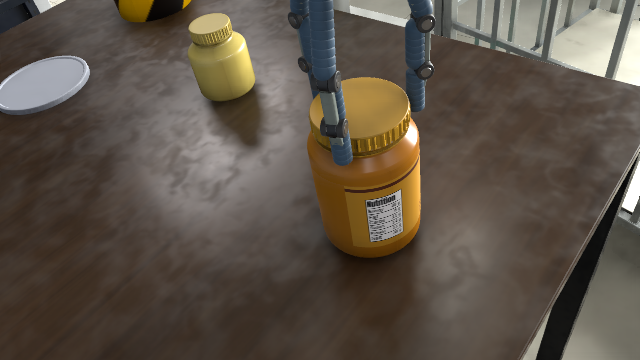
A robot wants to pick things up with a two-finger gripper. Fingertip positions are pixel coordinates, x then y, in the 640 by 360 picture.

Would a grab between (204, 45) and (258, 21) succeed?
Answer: No

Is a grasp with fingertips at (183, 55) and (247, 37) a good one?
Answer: Yes

